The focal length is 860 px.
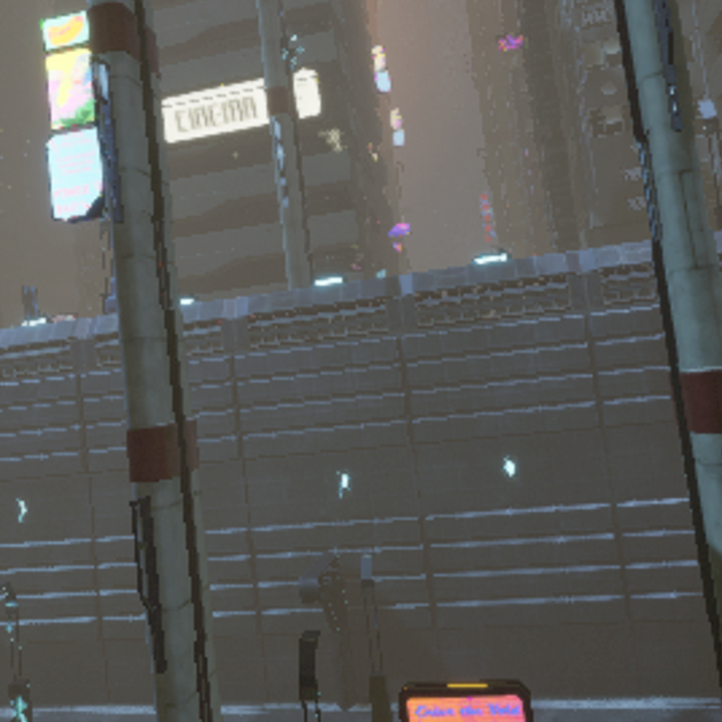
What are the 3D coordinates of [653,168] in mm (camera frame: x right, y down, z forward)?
(5400, -3682, 16635)

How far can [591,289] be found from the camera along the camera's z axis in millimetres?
28770

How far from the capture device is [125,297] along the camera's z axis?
17358 millimetres

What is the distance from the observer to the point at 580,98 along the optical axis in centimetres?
3852

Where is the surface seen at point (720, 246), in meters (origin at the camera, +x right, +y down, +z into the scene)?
(11.19, -3.74, 28.37)

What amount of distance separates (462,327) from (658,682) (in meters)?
12.4

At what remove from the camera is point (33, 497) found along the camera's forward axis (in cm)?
3170

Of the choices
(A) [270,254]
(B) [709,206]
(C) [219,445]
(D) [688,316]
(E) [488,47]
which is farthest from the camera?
(E) [488,47]

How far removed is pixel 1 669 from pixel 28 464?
7.72m

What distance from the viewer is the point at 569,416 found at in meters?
28.5

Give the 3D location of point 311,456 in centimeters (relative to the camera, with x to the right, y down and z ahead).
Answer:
(-187, 321, 3002)

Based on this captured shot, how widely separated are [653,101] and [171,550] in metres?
12.6

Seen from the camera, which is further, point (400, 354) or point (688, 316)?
point (400, 354)

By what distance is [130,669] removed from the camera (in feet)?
102

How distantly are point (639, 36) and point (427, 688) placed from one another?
1267 centimetres

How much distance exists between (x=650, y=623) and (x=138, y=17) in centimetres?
2317

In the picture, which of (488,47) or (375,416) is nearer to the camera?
(375,416)

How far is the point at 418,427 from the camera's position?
29239 mm

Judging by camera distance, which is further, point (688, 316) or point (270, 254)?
point (270, 254)

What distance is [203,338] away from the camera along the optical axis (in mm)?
31134

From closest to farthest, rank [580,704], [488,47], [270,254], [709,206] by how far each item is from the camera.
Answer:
[580,704], [709,206], [270,254], [488,47]

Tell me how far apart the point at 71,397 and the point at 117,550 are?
5.83m

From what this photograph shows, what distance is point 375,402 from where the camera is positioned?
29443 mm
